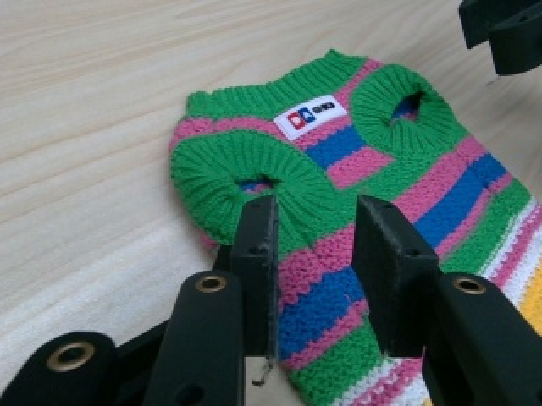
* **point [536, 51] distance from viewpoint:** 14.7 cm
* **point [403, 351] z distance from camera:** 7.7 cm
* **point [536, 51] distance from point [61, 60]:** 20.9 cm
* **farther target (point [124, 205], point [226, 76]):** point [226, 76]
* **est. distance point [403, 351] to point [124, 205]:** 11.0 cm
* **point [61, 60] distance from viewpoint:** 17.4 cm
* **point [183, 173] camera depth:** 13.9 cm
